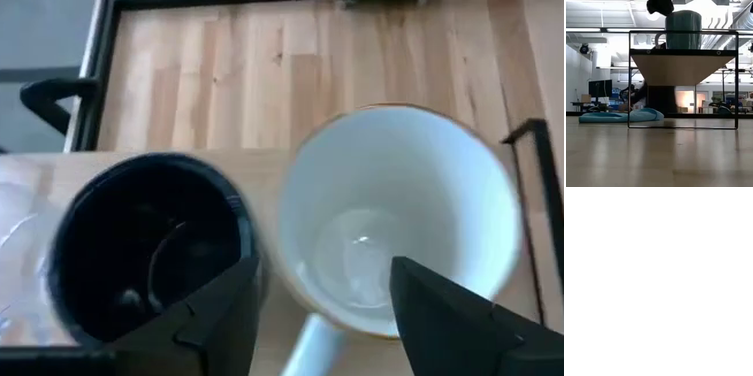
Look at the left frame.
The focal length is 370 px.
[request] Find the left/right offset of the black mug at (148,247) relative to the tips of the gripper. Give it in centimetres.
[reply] 11.2cm left.
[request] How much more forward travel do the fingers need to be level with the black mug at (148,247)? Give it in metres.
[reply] 0.130m.
